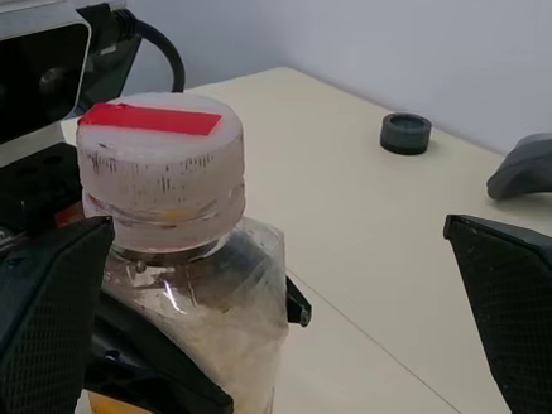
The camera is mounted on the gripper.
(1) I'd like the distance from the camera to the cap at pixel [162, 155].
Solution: 10.4cm or so.
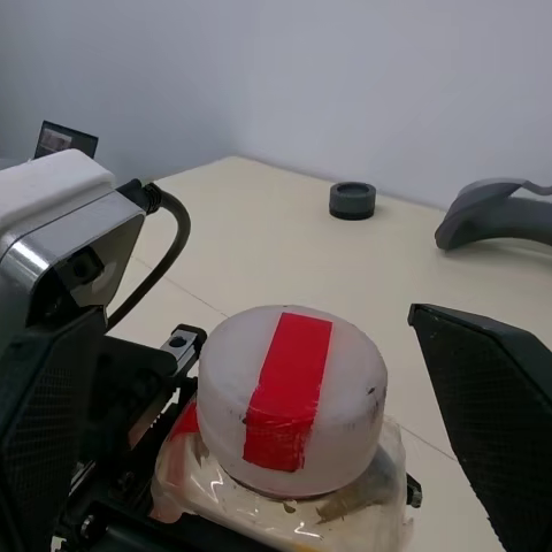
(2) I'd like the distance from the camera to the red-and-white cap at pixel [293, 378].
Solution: 8.2cm or so.
